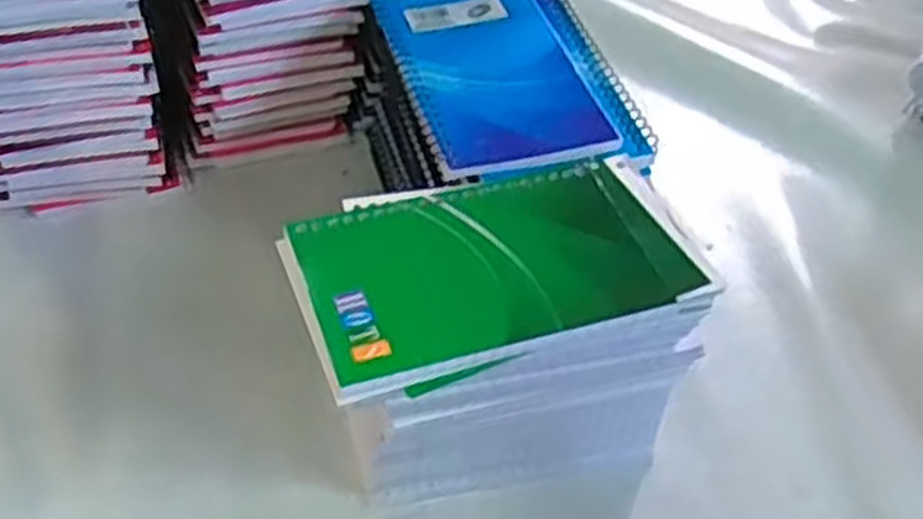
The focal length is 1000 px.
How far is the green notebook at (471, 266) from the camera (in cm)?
38.1
